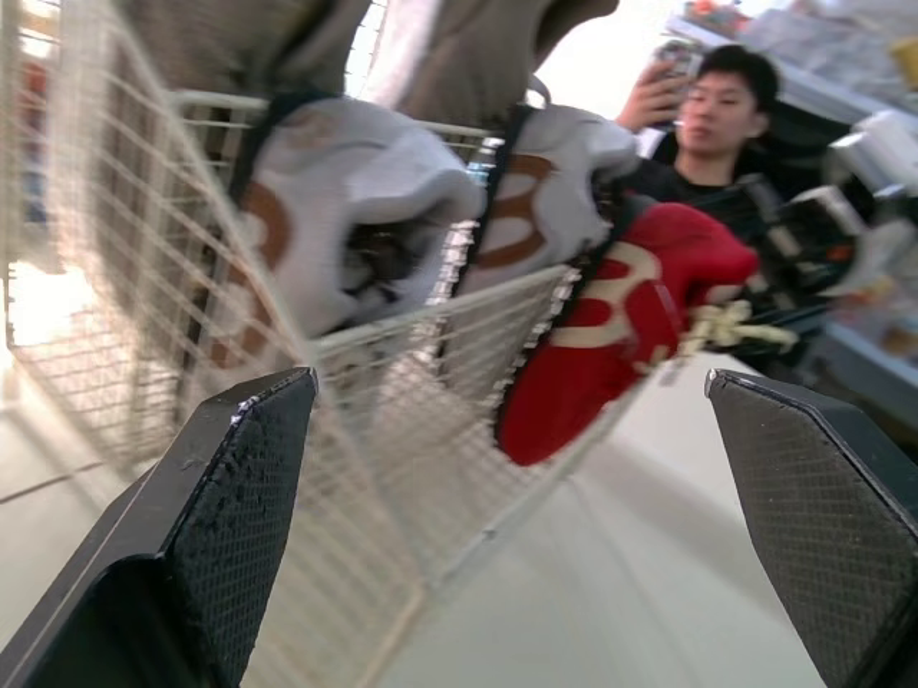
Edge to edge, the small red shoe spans 2 inches.
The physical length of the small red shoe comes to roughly 6 inches.
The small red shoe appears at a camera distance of 11 inches.
